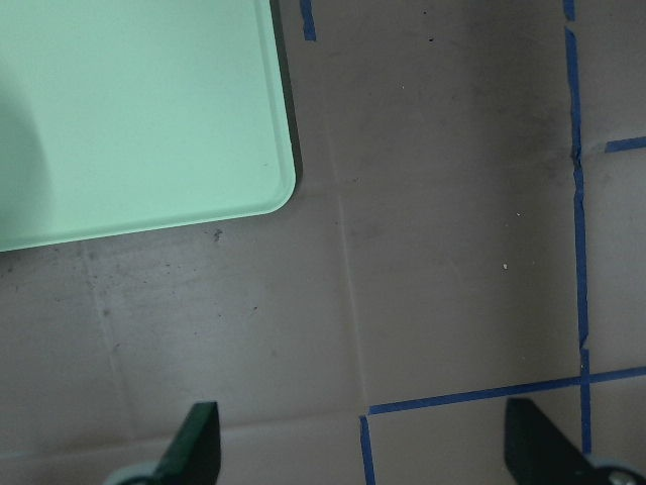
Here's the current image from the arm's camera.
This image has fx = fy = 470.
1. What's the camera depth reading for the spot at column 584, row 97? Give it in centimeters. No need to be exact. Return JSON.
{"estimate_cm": 44}
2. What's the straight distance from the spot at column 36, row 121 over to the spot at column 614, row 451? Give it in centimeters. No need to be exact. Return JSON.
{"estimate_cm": 68}
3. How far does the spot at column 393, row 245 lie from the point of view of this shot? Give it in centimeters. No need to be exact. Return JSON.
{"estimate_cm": 46}
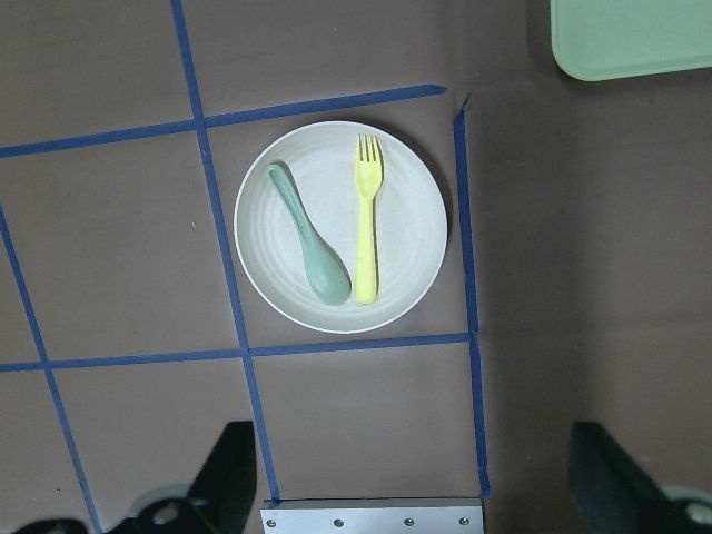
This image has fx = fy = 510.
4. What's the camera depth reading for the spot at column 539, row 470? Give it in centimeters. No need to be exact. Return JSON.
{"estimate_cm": 55}
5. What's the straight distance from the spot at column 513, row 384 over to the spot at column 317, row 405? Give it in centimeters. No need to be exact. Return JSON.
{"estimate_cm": 21}
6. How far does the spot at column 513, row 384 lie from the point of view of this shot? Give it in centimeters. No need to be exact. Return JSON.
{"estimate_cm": 53}
